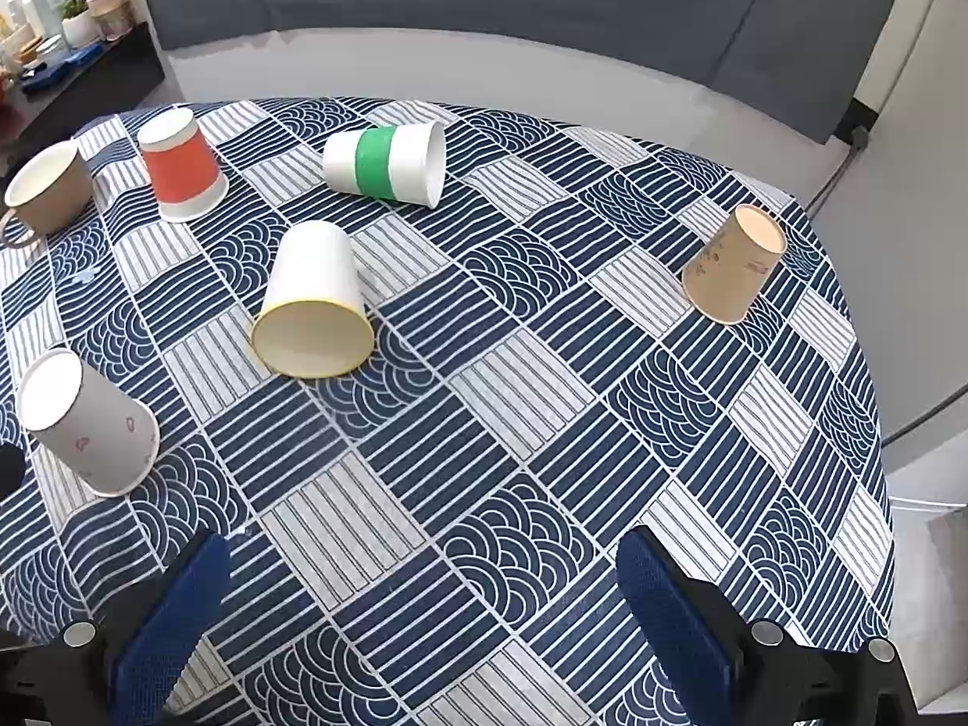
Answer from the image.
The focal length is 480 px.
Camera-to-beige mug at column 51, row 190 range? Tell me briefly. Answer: About 34.8 centimetres.
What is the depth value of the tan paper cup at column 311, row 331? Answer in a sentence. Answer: It's roughly 28.7 centimetres from the lens.
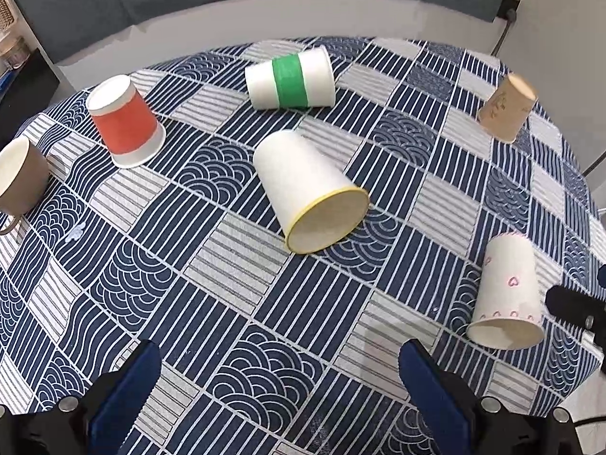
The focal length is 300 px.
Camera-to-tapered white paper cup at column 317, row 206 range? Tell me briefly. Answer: About 21.4 centimetres.
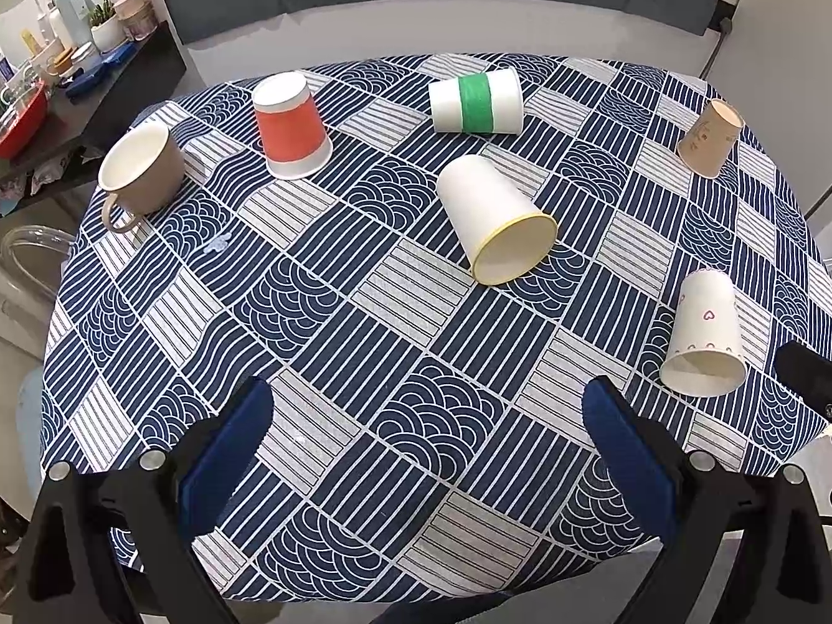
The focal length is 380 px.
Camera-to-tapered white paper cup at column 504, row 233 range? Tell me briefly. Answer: About 27.0 centimetres.
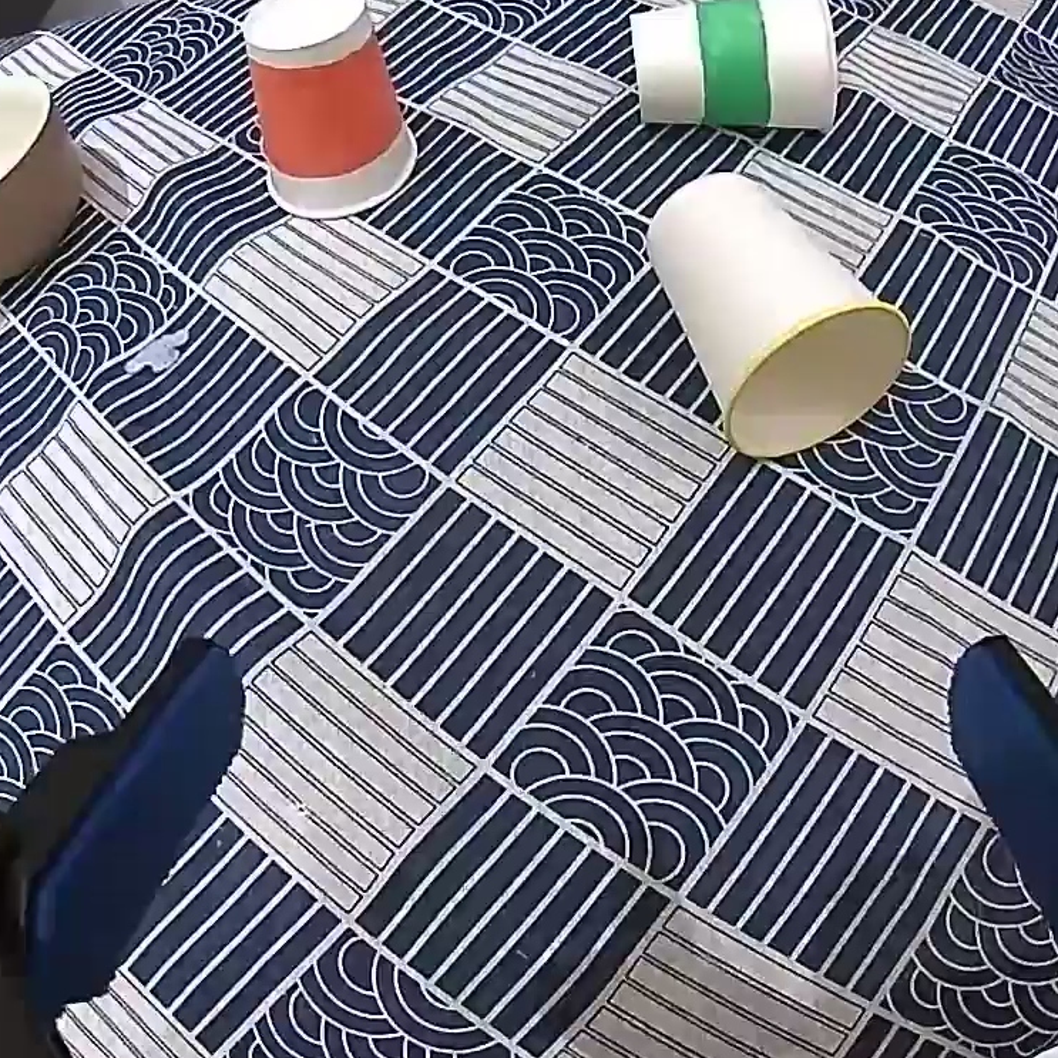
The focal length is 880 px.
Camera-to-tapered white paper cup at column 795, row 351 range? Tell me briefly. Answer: About 28.9 centimetres.
